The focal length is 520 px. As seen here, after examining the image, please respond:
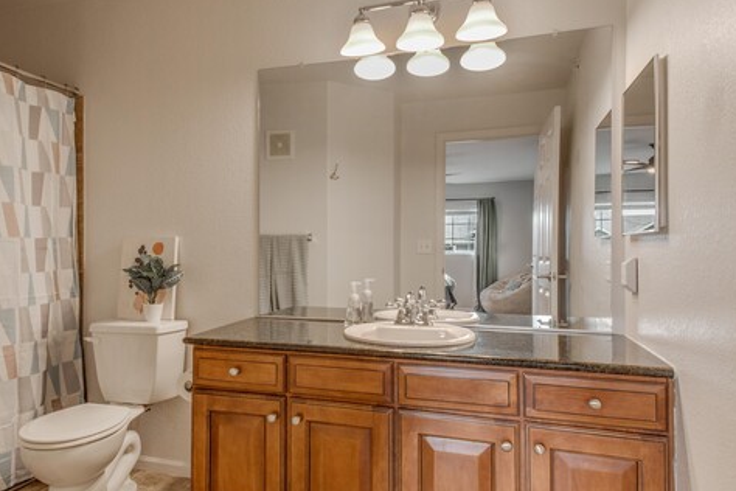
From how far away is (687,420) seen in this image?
143 cm

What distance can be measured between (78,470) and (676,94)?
2.45 meters

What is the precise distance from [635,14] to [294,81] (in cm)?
143

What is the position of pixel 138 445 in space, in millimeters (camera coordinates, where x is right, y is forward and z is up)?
(-1109, 2492, -964)

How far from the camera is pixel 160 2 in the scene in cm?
265

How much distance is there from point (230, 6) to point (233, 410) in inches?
74.9

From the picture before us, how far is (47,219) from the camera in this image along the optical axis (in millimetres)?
2573

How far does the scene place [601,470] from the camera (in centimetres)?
157

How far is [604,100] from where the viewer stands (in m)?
2.06

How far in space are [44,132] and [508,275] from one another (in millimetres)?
2340

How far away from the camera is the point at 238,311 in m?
2.56

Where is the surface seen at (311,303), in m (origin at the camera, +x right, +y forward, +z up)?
(-0.27, 2.43, -0.27)

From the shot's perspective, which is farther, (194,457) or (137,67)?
(137,67)

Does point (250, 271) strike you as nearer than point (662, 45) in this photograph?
No

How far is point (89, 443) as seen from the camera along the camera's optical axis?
202 cm

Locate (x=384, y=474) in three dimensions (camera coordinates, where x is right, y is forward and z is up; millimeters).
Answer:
(53, 1764, -773)

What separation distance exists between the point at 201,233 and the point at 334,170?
0.77 meters

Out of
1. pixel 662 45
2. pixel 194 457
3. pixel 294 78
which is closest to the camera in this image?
pixel 662 45

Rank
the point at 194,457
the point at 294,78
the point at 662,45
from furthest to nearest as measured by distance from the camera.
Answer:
the point at 294,78, the point at 194,457, the point at 662,45

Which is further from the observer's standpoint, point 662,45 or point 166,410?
point 166,410

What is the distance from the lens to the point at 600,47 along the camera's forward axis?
6.85ft

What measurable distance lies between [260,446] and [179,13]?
2129 millimetres

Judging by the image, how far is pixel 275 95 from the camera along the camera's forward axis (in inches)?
97.9
